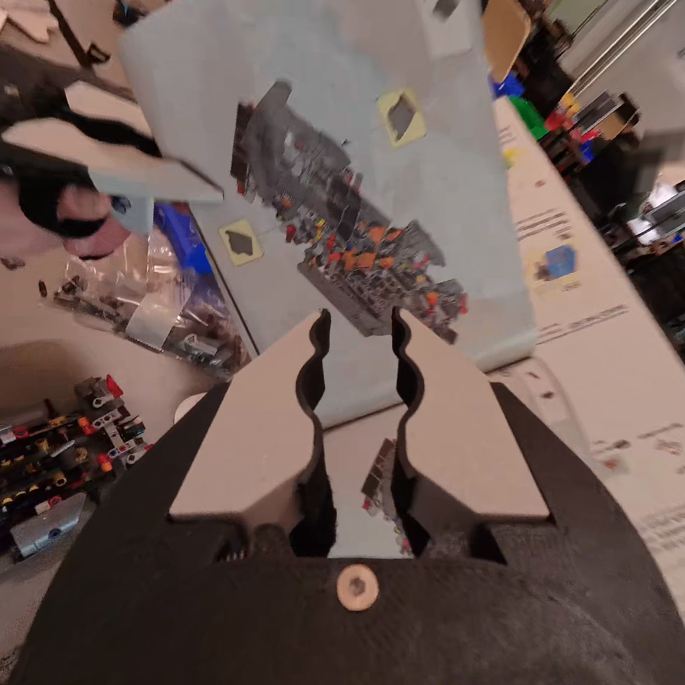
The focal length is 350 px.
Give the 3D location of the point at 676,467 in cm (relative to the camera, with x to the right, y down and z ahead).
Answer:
(23.0, 8.6, 22.6)

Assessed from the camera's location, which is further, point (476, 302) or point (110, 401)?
point (110, 401)

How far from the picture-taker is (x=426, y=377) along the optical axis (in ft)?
0.307

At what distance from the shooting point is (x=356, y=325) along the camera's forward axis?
23.7cm

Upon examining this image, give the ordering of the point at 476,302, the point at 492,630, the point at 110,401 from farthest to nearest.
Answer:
the point at 110,401
the point at 476,302
the point at 492,630

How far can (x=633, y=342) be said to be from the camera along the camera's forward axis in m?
0.248

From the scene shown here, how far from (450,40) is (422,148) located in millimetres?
44

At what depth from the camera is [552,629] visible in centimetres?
4.4

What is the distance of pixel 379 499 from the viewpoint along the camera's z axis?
0.242m

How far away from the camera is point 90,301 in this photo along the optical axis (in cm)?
40.2

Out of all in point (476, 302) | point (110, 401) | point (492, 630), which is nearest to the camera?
point (492, 630)

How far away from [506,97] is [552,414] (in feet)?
0.984

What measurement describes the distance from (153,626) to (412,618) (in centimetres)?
3.4

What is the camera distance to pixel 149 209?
0.741 feet

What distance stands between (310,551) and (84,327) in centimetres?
34.4

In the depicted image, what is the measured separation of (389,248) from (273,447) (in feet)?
0.531

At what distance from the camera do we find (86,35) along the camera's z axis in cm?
60.5

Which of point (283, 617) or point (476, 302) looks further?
point (476, 302)

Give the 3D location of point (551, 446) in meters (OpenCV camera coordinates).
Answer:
(0.046, 0.023, 0.073)

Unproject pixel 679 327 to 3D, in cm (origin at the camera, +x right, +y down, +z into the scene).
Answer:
(331.8, -14.4, 324.0)

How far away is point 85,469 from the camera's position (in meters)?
0.327

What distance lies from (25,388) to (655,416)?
53.7 cm
